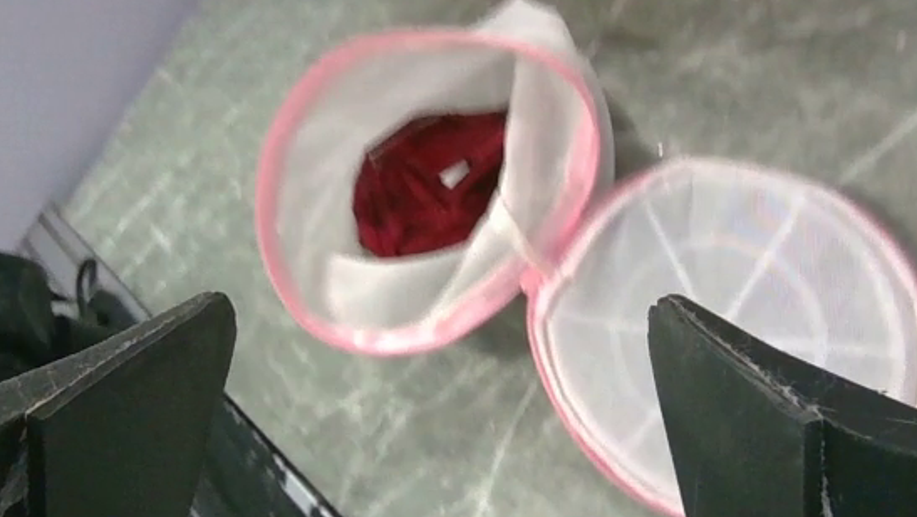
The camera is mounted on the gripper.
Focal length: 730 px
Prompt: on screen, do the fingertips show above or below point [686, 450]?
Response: Above

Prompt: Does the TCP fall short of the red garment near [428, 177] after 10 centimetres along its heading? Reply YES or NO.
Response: YES

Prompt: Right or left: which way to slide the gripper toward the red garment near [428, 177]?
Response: Left

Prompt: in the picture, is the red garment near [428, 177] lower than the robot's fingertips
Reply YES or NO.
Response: NO

